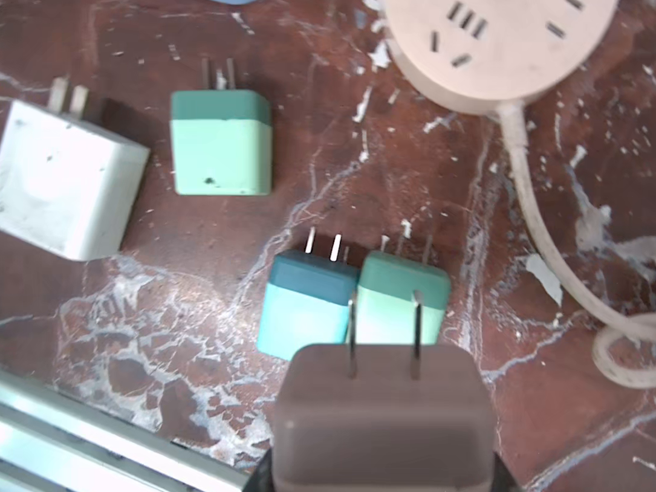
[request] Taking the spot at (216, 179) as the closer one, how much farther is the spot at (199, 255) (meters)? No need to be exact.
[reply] around 0.03 m
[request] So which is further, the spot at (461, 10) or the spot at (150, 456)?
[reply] the spot at (150, 456)
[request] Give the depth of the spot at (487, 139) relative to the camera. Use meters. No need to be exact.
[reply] around 0.20 m
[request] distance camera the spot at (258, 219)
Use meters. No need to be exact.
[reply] around 0.22 m
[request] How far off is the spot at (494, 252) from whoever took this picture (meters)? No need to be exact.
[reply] around 0.20 m
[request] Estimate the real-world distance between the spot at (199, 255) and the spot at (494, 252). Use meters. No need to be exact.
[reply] around 0.15 m
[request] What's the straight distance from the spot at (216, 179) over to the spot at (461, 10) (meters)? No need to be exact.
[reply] around 0.13 m
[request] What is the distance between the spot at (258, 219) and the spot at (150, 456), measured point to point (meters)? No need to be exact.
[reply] around 0.14 m
